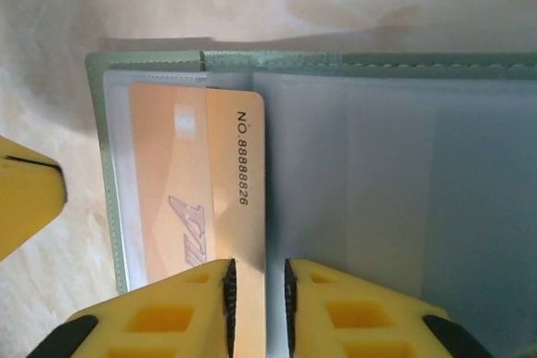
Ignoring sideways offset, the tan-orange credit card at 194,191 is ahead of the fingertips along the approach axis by 1.7 centimetres.
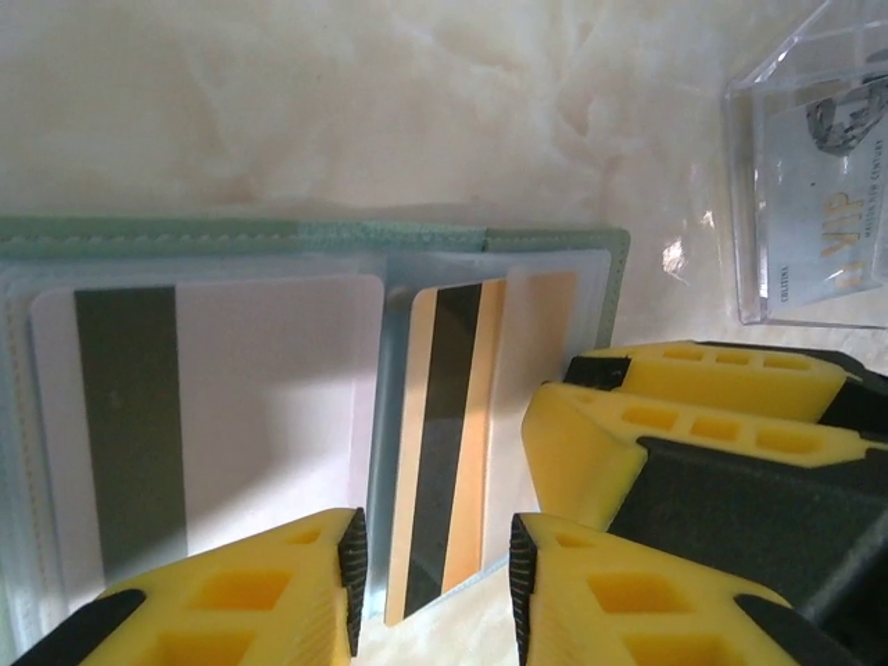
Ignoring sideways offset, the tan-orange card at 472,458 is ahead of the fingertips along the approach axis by 3.9 centimetres.
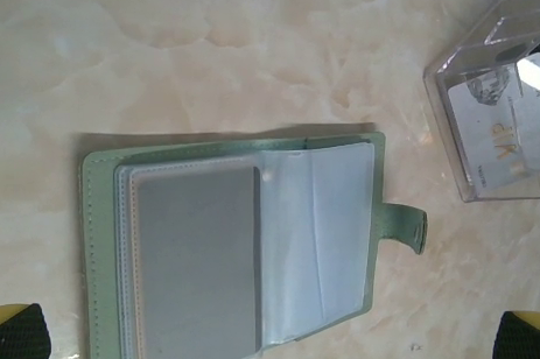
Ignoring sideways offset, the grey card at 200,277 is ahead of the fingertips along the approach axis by 7.7 centimetres.
